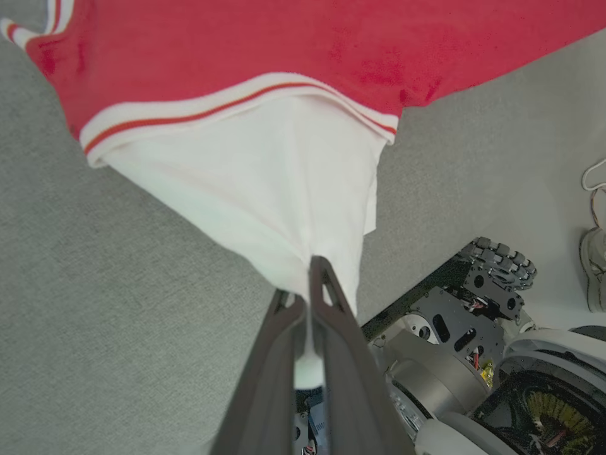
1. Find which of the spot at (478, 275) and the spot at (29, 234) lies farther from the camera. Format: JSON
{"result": "spot at (478, 275)"}
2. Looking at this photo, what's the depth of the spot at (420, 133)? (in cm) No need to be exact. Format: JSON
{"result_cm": 27}
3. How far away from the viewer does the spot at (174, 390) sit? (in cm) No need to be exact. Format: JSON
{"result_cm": 20}
